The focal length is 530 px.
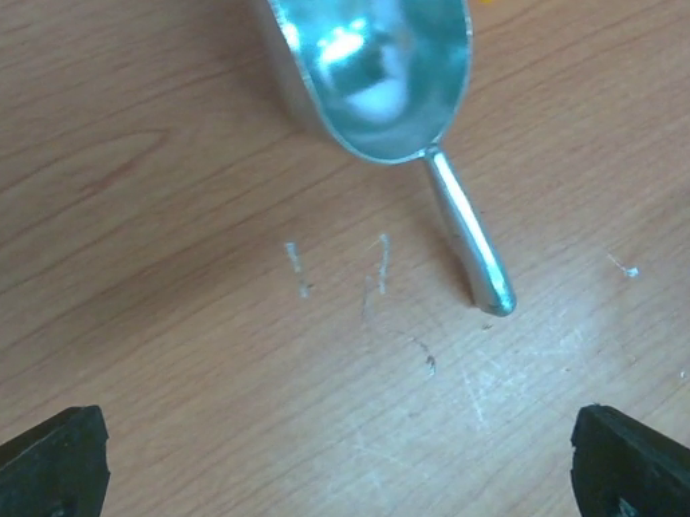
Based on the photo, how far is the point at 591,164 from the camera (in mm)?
201

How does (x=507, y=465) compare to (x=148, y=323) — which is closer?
(x=148, y=323)

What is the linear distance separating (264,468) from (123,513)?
45 millimetres

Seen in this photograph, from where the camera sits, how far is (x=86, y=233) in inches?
6.13

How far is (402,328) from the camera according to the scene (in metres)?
0.183

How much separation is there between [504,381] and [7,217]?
0.568ft

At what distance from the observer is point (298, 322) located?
0.174 m

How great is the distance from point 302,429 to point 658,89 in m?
0.189

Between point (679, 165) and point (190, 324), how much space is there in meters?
0.199

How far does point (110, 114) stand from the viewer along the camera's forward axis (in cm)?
15.6

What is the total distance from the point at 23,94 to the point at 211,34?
5.8 centimetres

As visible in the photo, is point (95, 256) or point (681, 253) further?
point (681, 253)

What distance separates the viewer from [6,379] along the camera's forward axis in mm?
152

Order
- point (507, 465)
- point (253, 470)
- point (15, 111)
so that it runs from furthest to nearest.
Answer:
point (507, 465)
point (253, 470)
point (15, 111)

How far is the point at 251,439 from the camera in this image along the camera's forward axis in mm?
171

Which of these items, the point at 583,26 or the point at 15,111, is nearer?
the point at 15,111

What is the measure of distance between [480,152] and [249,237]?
8.7 cm

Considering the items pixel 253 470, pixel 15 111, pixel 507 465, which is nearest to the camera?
pixel 15 111

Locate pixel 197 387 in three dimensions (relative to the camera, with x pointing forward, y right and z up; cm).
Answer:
(16.6, -4.7, -4.1)

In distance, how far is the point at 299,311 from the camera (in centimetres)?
17.4

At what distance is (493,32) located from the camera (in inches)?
7.39

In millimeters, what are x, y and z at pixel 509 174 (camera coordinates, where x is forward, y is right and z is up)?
(192, 60, 31)

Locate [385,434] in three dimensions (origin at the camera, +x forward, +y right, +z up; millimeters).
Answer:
(183, 14, -61)
